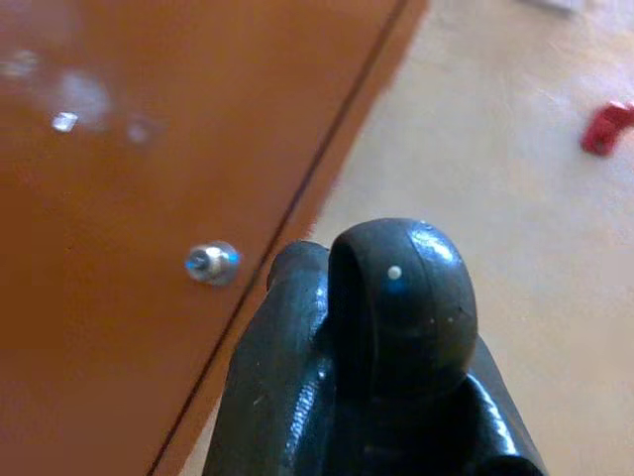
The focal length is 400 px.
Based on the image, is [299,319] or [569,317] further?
[569,317]

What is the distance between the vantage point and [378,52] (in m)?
0.560

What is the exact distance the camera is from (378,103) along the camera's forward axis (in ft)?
1.870

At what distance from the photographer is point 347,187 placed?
55.3 centimetres

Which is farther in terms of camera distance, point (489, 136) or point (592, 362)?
point (489, 136)

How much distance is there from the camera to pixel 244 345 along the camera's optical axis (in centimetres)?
6.4

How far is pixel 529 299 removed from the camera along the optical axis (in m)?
0.484

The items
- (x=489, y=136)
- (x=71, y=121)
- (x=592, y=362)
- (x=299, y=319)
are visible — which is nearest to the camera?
(x=299, y=319)

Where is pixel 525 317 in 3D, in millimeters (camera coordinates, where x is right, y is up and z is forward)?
(247, -107, 480)

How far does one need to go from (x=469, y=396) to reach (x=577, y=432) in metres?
0.508

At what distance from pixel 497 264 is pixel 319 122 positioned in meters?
0.298

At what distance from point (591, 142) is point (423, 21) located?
278mm

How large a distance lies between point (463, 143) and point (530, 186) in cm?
10.0

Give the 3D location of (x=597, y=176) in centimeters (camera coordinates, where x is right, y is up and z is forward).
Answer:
(34.9, 6.4, 50.4)

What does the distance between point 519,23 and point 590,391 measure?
0.476 meters

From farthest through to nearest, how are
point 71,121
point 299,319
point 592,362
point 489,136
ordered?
point 71,121
point 489,136
point 592,362
point 299,319

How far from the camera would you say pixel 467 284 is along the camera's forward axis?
0.062 metres

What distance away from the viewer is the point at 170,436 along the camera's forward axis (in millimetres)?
575

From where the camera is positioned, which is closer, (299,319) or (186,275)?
(299,319)

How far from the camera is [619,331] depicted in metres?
0.464

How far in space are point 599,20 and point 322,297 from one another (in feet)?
2.195

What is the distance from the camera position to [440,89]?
0.556 metres

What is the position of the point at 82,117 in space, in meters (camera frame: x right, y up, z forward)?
(-0.362, 0.170, 0.625)
